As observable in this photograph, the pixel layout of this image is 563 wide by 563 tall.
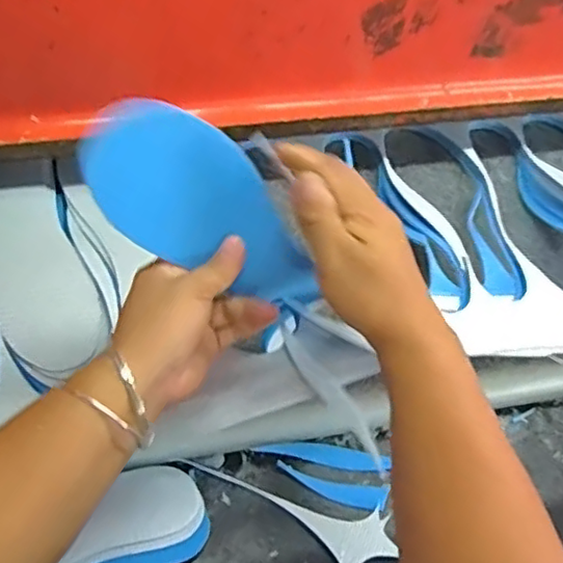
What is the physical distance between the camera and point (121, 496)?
0.510 metres

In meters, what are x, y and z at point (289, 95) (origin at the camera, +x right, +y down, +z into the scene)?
(0.007, -0.171, 0.614)

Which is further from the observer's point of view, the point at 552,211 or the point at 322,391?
the point at 552,211

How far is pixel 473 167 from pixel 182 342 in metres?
0.443

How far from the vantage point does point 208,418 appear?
1.700 ft

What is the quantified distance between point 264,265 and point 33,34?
254mm

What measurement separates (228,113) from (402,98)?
0.557 ft

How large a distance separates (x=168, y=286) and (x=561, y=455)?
40.7 centimetres

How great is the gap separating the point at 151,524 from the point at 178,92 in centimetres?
37.0

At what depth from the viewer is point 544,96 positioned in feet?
2.233

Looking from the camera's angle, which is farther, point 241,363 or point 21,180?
point 21,180

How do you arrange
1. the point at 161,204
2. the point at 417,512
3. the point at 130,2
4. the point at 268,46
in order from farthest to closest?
the point at 268,46, the point at 130,2, the point at 161,204, the point at 417,512

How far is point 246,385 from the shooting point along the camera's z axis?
1.697 feet

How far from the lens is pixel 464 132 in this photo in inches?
28.60

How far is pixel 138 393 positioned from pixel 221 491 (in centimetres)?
19.6

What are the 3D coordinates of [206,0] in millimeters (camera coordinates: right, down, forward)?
(-59, -218, 519)

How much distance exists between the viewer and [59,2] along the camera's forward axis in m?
0.487

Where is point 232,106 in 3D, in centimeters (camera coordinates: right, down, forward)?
(-4.6, -16.0, 60.6)

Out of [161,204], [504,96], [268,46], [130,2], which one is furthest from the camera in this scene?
[504,96]

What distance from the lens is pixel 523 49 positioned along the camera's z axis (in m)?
0.649

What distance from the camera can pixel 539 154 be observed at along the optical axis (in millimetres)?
746

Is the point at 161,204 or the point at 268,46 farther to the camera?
the point at 268,46

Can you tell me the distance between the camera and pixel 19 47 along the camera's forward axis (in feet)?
1.667
